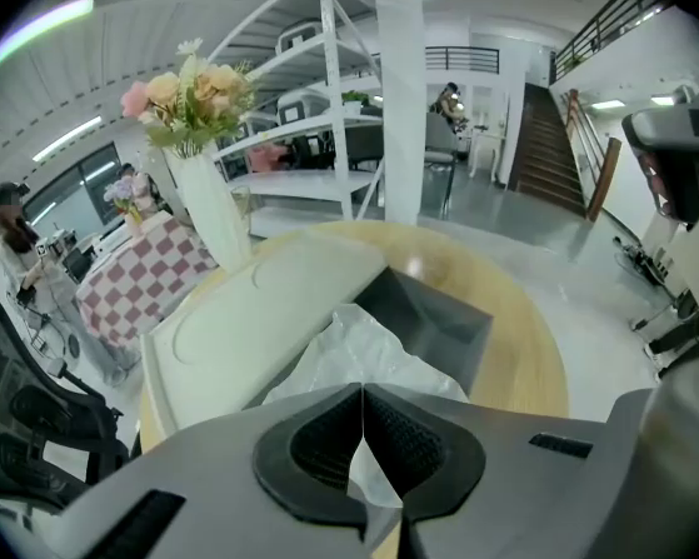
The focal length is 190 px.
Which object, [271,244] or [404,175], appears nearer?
[271,244]

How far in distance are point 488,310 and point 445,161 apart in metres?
1.747

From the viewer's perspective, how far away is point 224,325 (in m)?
0.169

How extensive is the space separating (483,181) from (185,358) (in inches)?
142.15

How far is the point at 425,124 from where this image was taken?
1.176 metres

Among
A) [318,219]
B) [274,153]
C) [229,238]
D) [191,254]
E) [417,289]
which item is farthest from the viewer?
[274,153]

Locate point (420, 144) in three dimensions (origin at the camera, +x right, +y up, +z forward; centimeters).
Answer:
(49.6, 97.5, 115.5)

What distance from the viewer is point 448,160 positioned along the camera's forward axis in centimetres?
141.6

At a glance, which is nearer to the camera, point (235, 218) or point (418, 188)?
point (235, 218)

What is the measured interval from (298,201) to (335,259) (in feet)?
8.329

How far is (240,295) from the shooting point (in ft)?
0.649

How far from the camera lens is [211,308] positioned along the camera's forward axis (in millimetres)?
190

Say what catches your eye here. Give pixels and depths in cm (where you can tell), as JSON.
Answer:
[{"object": "checkered table", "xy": [126, 290]}, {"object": "round wooden table", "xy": [529, 347], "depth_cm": 17.7}, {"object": "open box", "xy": [439, 318]}]

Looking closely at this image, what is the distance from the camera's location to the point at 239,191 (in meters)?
1.635

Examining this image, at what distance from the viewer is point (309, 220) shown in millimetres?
1921

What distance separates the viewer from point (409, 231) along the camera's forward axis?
1.299 feet

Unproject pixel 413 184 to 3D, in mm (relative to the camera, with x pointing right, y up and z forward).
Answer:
(466, 713, 1294)

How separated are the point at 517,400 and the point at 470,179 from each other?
344.4 centimetres
